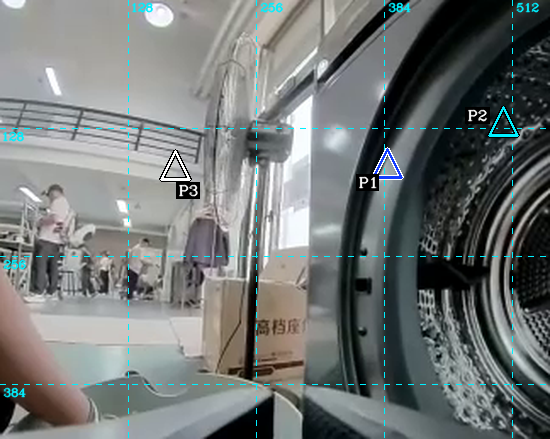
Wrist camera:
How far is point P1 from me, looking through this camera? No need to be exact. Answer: 0.23 m
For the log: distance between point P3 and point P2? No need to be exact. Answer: 5.03 m
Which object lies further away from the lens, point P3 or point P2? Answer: point P3
